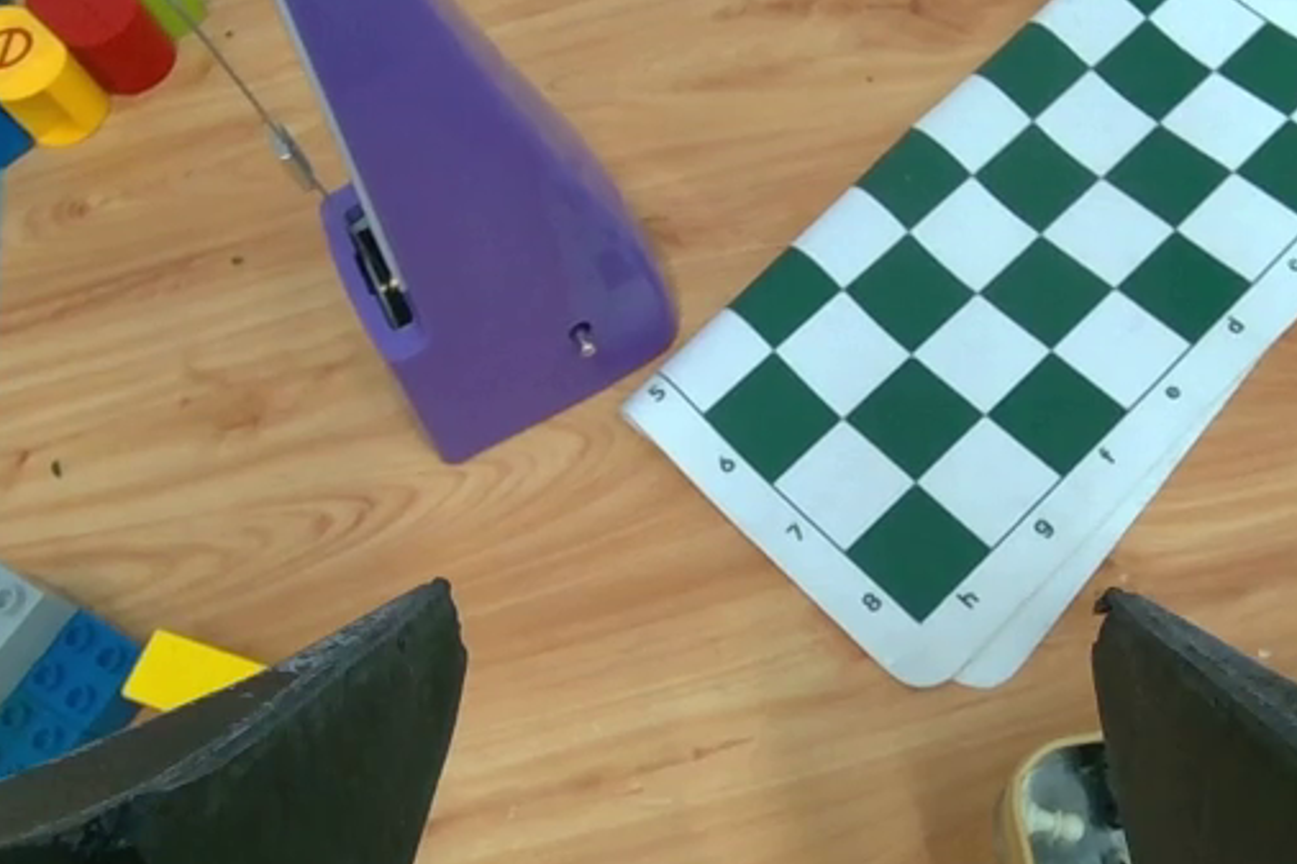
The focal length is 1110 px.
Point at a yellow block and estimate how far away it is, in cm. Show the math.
Location: (8, 49)
Endpoints: (3, 104), (63, 44)
Size in the image = √((63 − 3)² + (104 − 44)²) = 85 px
Actual size ≈ 3.7 cm
Depth = focal length × actual size / size in the image = 1110 × 3.7 / 85 = 48.3 cm
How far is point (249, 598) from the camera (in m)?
0.407
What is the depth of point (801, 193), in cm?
45.9
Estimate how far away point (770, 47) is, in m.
0.493
